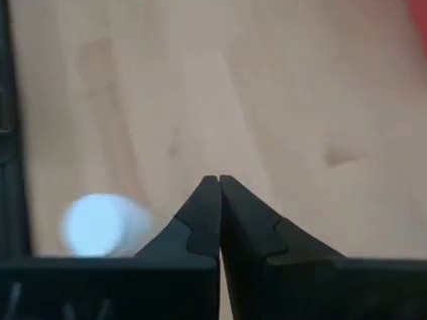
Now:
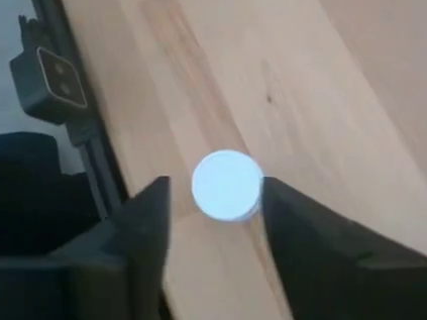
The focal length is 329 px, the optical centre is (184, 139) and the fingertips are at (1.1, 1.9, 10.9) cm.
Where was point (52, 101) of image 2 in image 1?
out of view
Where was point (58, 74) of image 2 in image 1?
out of view
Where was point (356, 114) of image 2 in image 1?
[241, 177]
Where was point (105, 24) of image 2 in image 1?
[45, 60]
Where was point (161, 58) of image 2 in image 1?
[86, 100]
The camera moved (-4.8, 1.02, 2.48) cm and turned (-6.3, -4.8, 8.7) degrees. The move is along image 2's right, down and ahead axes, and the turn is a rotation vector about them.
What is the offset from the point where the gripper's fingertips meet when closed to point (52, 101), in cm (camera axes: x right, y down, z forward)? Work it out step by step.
In image 1: out of view, so can't triangulate
Depth by eye ≈ 21.9 cm
Right of the camera = (x - centre x) · depth / focal length = (52 - 184) · 21.9 / 329 = -8.8 cm
Down from the camera = (y - centre y) · depth / focal length = (101 - 139) · 21.9 / 329 = -2.5 cm
Offset = (right, down, depth) - fingertips = (-8.8, -2.5, 21.9) - (1.1, 1.9, 10.9) = (-9.9, -4.4, 11.0) cm
Would the fingertips close on that exact spot? no
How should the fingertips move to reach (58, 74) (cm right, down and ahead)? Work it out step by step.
In image 1: out of view, so can't triangulate
Depth by eye ≈ 23.5 cm
Right of the camera = (x - centre x) · depth / focal length = (58 - 184) · 23.5 / 329 = -9.0 cm
Down from the camera = (y - centre y) · depth / focal length = (74 - 139) · 23.5 / 329 = -4.6 cm
Offset = (right, down, depth) - fingertips = (-9.0, -4.6, 23.5) - (1.1, 1.9, 10.9) = (-10.1, -6.5, 12.6) cm
Would the fingertips close on that exact spot? no
